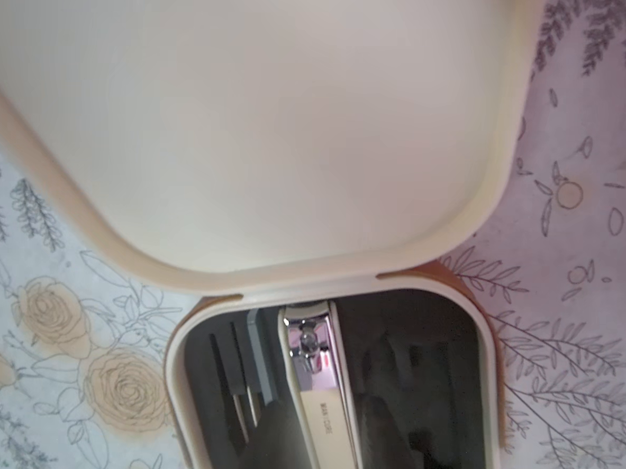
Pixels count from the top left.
[request] distance from camera to the silvery nail clipper located at (x=319, y=393)?
[reply] I'd estimate 12.2 centimeters.
[request] Report the depth value at the point at (x=32, y=430).
[reply] I'd say 16.0 centimeters.
[request] depth from camera for the point at (x=486, y=460)
[reply] Depth: 13.6 centimeters.
[request] need distance the point at (x=32, y=430) to the silvery nail clipper located at (x=319, y=393)
[reply] Looks like 13.2 centimeters.
[request] Could you estimate how far the point at (x=210, y=375) is from the camera?
[reply] I'd say 12.9 centimeters.
